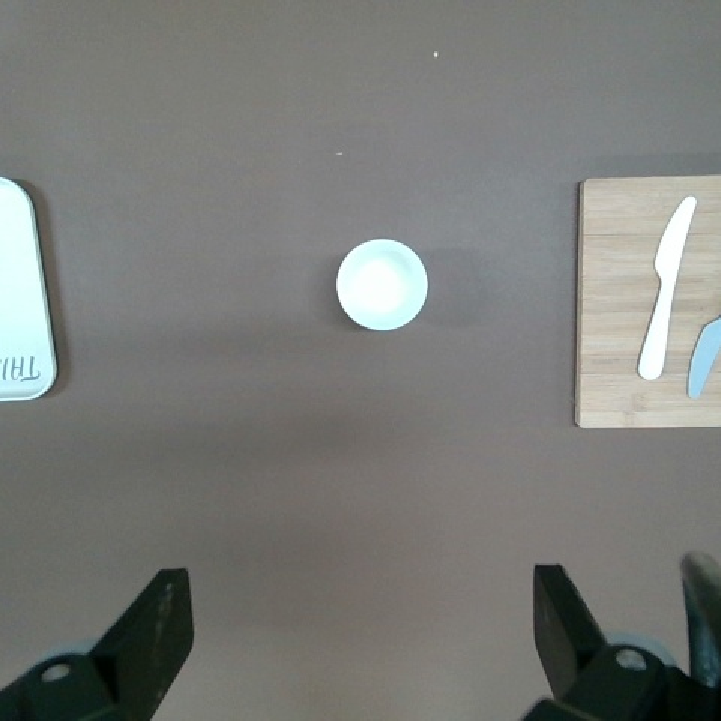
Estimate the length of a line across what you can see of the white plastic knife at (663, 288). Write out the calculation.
Actual size ≈ 16.4 cm
Edges: (646, 377), (681, 203)
Apparent size = √((681 - 646)² + (377 - 203)²) = 177 px
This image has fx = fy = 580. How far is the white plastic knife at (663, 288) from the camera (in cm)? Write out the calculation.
Depth = focal length · actual size / apparent size = 580 · 16.4 / 177 = 53.7 cm
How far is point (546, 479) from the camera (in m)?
0.59
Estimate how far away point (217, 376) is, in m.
0.58
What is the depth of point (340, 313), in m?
0.57
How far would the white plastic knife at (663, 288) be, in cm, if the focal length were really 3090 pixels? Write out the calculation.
Depth = focal length · actual size / apparent size = 3090 · 16.4 / 177 = 286.3 cm
